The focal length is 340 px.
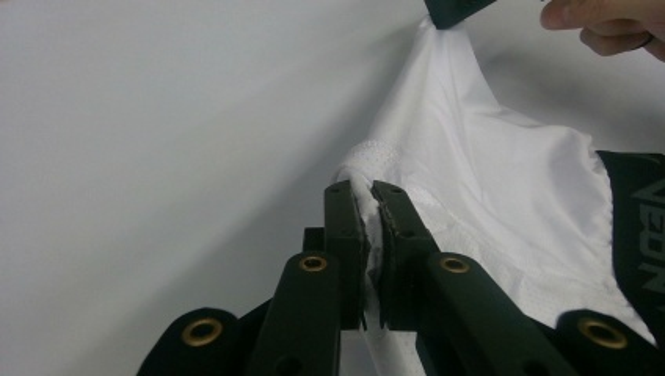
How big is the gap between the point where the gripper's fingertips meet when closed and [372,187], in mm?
9

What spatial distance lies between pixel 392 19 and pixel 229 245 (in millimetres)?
236

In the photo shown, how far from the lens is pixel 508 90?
27.0 centimetres

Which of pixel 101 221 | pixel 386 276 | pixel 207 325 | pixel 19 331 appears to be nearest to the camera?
pixel 207 325

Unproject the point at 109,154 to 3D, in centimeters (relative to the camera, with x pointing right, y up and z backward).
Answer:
(-12.3, 1.9, -18.6)

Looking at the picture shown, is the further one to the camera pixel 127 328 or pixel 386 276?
pixel 127 328

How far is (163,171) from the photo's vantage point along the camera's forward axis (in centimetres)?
18.7

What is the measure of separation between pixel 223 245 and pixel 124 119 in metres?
0.100

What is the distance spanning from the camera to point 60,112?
0.195m

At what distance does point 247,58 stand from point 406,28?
0.463 feet

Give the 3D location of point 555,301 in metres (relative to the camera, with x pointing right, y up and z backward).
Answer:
(0.119, -0.060, -0.180)

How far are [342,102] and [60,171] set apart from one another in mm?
168

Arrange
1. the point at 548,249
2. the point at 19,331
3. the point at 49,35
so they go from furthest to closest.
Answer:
the point at 49,35 → the point at 548,249 → the point at 19,331

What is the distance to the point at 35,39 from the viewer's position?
0.727ft

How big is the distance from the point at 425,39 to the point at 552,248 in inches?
5.86

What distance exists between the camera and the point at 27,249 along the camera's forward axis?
0.512ft

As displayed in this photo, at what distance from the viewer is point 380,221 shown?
0.307 feet

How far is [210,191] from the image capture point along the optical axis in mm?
185

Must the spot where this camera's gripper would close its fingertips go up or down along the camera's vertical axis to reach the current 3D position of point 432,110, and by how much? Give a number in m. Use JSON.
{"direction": "up", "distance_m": 0.054}

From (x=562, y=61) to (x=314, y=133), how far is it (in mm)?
247

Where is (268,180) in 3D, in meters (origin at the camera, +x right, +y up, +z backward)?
(-0.036, 0.004, -0.194)

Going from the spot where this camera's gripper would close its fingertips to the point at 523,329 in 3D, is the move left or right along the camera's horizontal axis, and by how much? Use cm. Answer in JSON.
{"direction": "right", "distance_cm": 2.1}

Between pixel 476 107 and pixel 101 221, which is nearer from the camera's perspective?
pixel 101 221

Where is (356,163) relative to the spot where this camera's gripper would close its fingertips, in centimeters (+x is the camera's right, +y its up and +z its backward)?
(0.0, 1.7, -1.7)

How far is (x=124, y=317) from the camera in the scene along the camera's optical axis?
0.149 metres

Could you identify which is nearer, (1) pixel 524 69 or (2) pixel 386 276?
(2) pixel 386 276

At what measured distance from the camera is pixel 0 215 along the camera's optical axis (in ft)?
0.531
